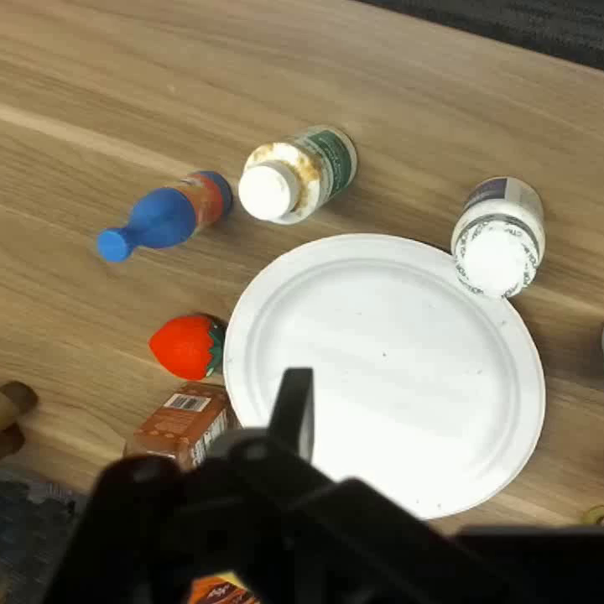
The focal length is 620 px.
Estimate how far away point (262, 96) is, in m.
0.372
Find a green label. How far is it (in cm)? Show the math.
Pixel: (334, 160)
Opposite edges: (322, 131), (344, 186)
Span in pixels = √((344 - 322)² + (186 - 131)²) = 59 px
True span ≈ 3.2 cm
Distance = focal length · true span / span in pixels = 620 · 3.2 / 59 = 33.6 cm
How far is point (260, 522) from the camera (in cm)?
10.9
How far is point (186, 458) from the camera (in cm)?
40.4
